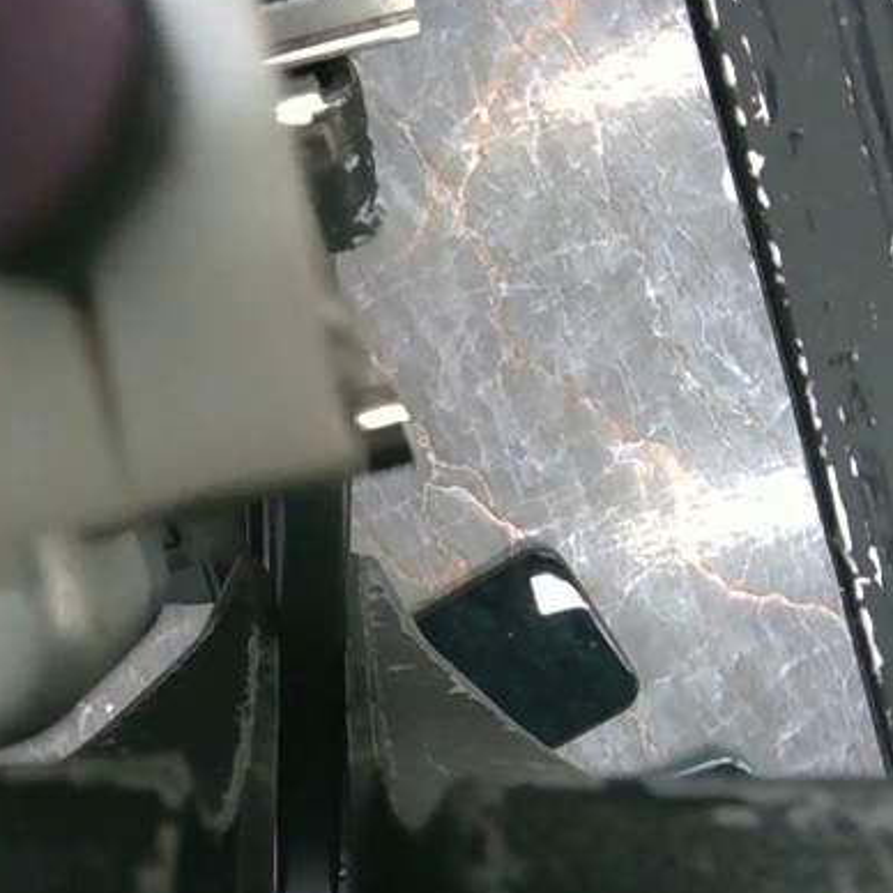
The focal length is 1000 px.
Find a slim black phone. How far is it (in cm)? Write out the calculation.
Pixel: (516, 631)
Opposite edges: (479, 574), (581, 732)
Span in the image = sqrt((581 - 479)^2 + (732 - 574)^2) = 188 px
Physical span ≈ 7.2 cm
Distance from the camera = focal length * physical span / span in the image = 1000 * 7.2 / 188 = 38.3 cm
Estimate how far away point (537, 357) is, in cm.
37.1
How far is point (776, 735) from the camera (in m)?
0.378
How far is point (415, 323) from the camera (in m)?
0.375
